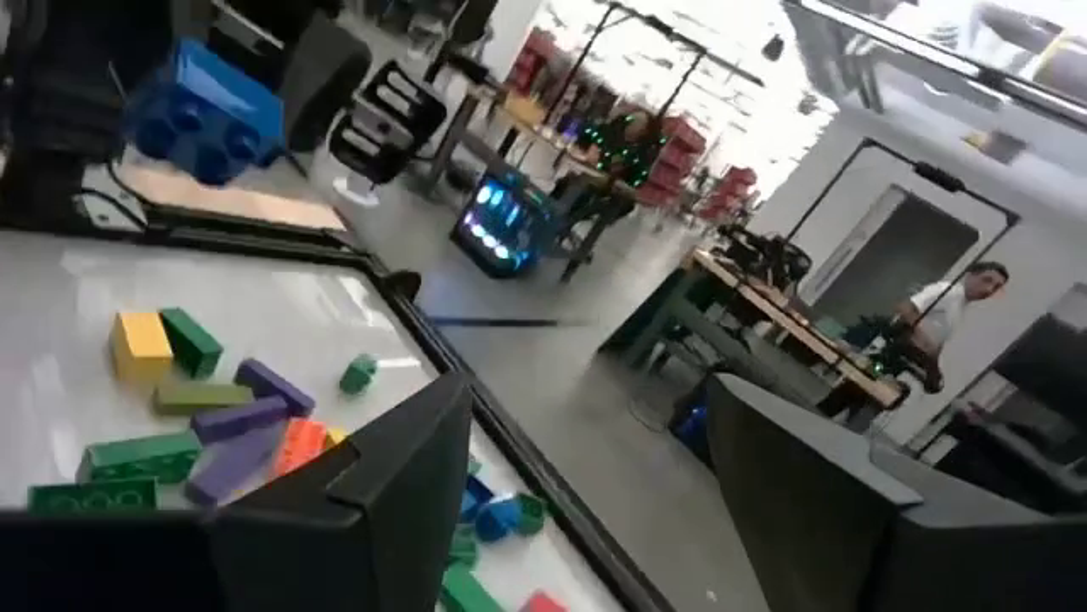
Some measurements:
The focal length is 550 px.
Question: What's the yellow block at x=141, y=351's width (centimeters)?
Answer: 4.8

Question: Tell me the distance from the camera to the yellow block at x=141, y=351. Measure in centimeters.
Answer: 44.7

